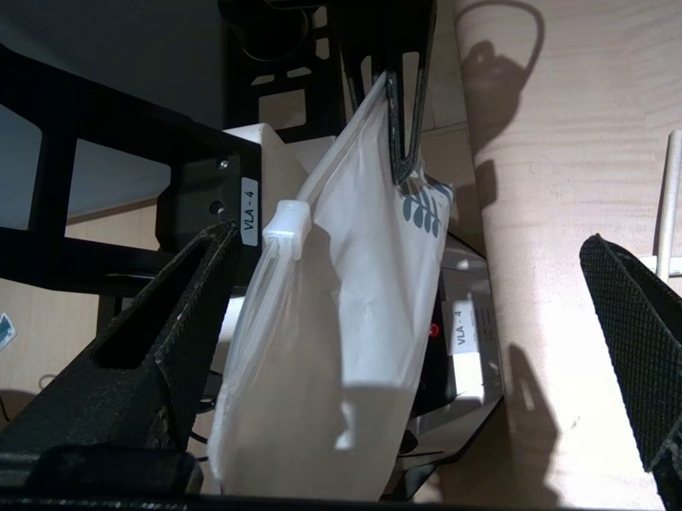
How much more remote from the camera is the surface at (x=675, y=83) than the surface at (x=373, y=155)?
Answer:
17 centimeters.
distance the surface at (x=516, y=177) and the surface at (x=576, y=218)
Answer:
6 centimeters.
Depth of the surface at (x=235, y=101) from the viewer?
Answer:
61 centimeters.
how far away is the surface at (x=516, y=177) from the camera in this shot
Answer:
36 centimeters.
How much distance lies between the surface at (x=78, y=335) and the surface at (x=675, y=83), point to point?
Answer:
153 centimeters.
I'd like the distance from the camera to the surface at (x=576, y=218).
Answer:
34 centimeters.
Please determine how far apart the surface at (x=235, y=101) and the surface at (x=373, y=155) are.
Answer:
49 centimeters.
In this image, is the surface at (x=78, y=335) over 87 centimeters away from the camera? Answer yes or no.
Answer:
Yes.
